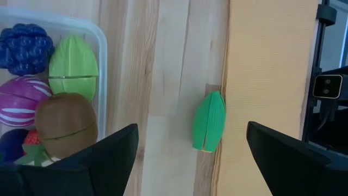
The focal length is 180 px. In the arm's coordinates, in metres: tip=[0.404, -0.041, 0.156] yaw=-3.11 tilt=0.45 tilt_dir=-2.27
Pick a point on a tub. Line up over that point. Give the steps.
Tub: at (101, 60)
Going straight down, the gripper lands at: (150, 111)
Offset right in the picture: about -0.061 m
Offset up in the picture: about 0.060 m
Picture right, in the arm's axes = (cos(yaw), sin(yaw)) = (cos(-3.11), sin(-3.11)) = (-1.000, -0.032)
Picture up, in the arm's axes = (-sin(yaw), cos(yaw)) = (0.032, -1.000)
Move = offset right * picture right + offset up * picture up = -0.061 * (-1.000, -0.032) + 0.060 * (0.032, -1.000) = (0.063, -0.058) m
Target = tip + move = (0.404, -0.041) + (0.063, -0.058) = (0.467, -0.099) m
Distance to move = sqrt(0.063^2 + (-0.058)^2) = 0.086 m
Lined up before the move (within 0.02 m)? 0.086 >= 0.02, so no
